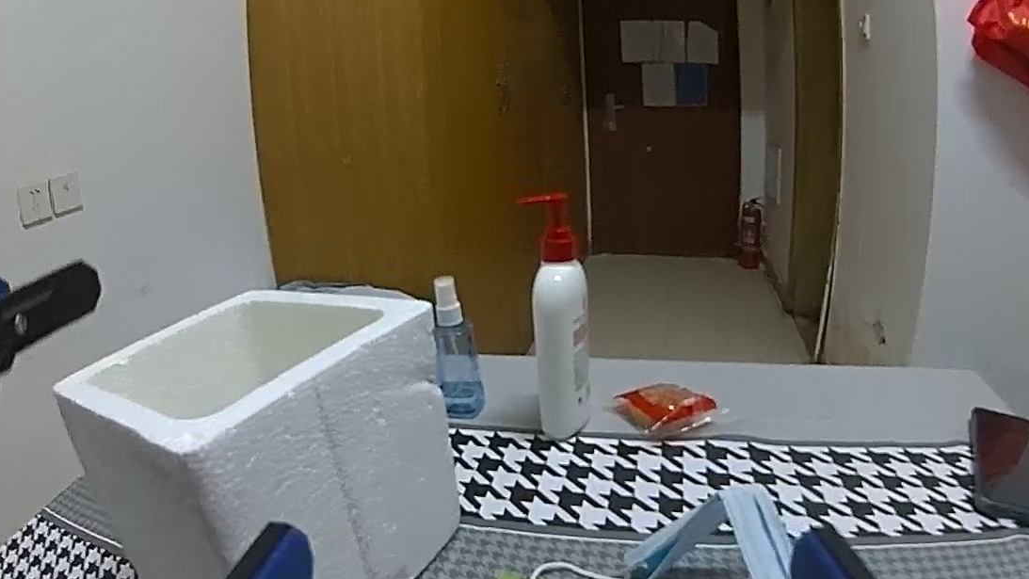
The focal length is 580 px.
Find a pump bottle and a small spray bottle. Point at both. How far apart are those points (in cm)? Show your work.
Pump bottle: pixel (561, 334), depth ≈ 45.0 cm
Small spray bottle: pixel (456, 362), depth ≈ 52.0 cm
Difference across the image ≈ 9.7 cm
Depth difference = 52.0 − 45.0 = 7.0 cm
Distance = √(difference across the image² + depth difference²) = √(9.7² + 7.0²) = 12.0 cm
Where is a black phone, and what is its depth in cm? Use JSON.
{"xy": [1011, 466], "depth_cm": 36.2}
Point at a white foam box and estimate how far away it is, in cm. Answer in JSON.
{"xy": [267, 457], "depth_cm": 21.9}
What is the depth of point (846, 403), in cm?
50.5
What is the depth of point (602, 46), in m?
3.441
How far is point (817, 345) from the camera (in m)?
2.165
